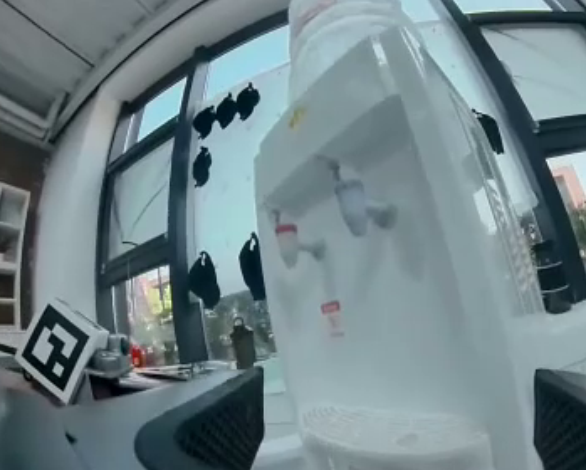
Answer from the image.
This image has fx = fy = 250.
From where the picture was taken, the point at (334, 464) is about 28.8cm away.
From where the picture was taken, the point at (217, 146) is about 154.2cm away.
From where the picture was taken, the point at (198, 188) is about 153.8cm away.
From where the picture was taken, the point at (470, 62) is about 91.7cm away.
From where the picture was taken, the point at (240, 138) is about 147.4cm away.
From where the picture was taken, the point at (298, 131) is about 31.2cm away.
